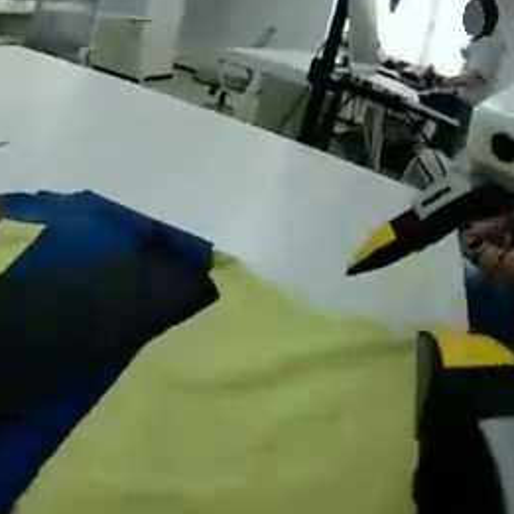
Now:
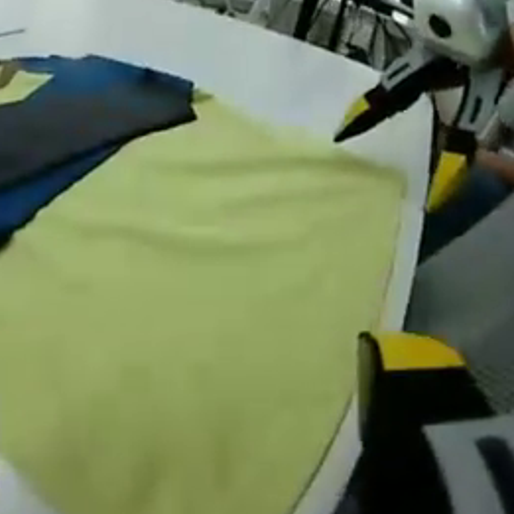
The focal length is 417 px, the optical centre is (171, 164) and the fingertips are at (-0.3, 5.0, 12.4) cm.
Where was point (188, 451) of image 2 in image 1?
out of view
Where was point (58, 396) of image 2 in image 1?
out of view
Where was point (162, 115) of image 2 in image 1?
[178, 299]
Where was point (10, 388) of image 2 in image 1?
out of view
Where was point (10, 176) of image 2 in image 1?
[1, 408]
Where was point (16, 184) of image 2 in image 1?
[9, 421]
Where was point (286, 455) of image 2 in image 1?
out of view
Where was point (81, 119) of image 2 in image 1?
[81, 311]
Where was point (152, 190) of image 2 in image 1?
[172, 420]
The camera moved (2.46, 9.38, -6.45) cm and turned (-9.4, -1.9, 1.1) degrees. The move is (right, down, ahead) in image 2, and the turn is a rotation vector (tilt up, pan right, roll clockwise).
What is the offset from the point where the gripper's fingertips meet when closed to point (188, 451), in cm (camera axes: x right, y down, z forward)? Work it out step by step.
Same point in image 1: out of view, so can't triangulate
Estimated depth ≈ 13.9 cm
Right of the camera ≈ 0.7 cm
Down from the camera ≈ 11.6 cm
From the fingertips = (right, down, depth) − fingertips = (0.7, 11.6, 13.9) − (-0.3, 5.0, 12.4) = (1.0, 6.6, 1.5) cm
Is that point where the fingertips would close? no
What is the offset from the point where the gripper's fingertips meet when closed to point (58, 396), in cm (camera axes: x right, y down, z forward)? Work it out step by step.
Same point in image 1: out of view, so can't triangulate
Estimated depth ≈ 15.1 cm
Right of the camera ≈ -4.8 cm
Down from the camera ≈ 9.8 cm
From the fingertips = (right, down, depth) − fingertips = (-4.8, 9.8, 15.1) − (-0.3, 5.0, 12.4) = (-4.5, 4.8, 2.7) cm
Is that point where the fingertips would close? no
